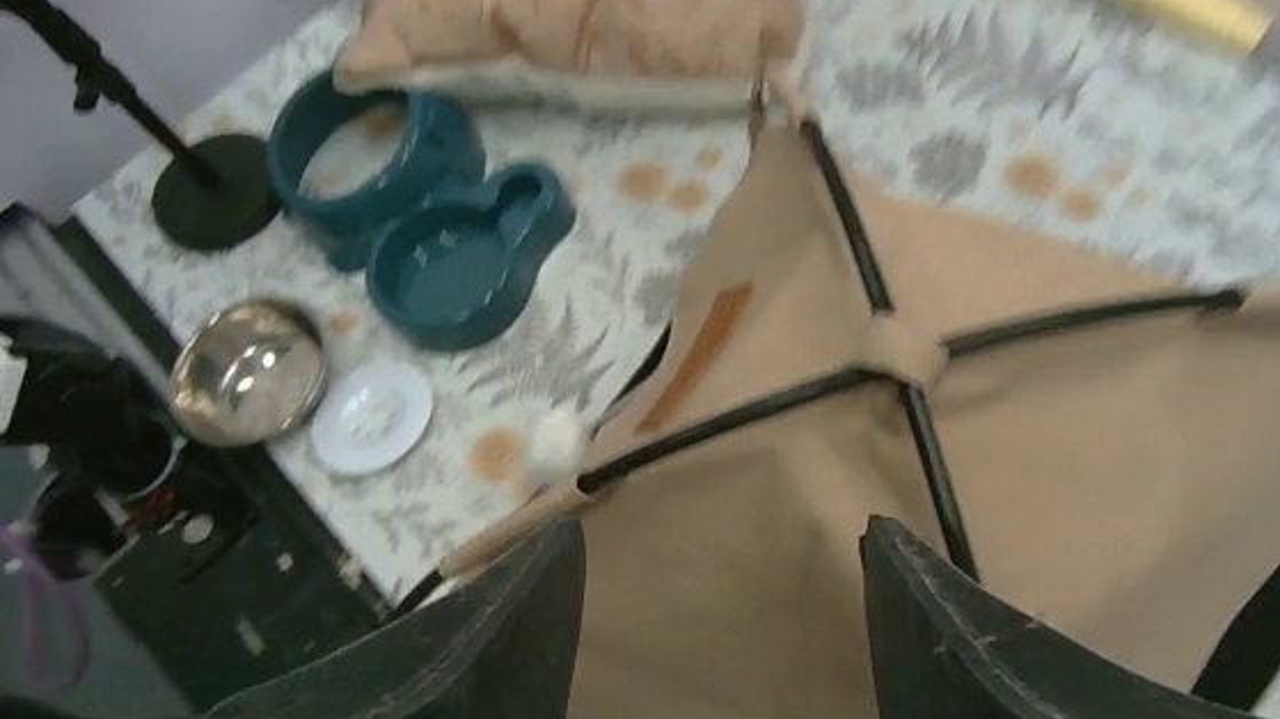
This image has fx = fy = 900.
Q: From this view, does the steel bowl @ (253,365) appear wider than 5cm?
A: Yes
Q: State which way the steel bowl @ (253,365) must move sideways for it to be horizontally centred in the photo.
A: Right
